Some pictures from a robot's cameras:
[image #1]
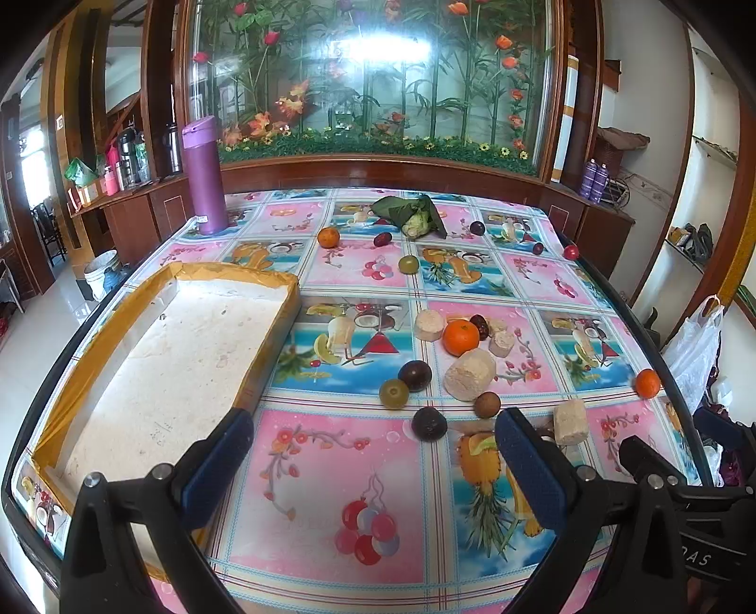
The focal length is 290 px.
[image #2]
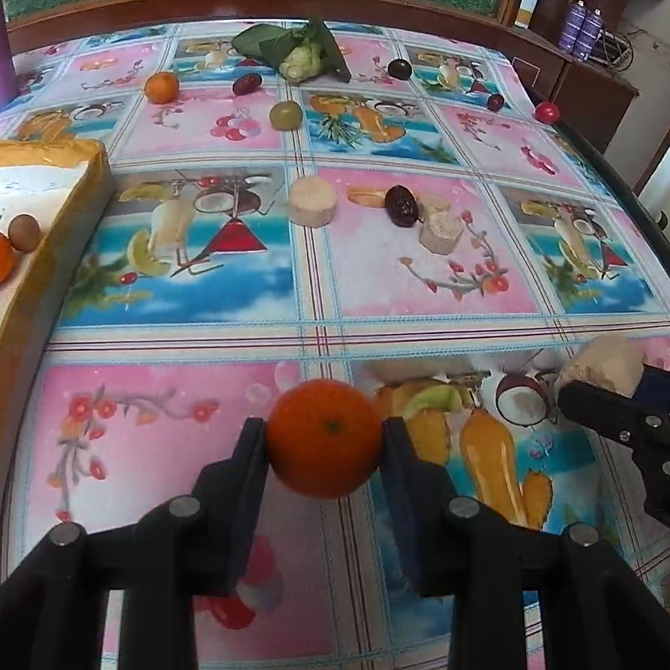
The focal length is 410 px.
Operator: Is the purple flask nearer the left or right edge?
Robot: right
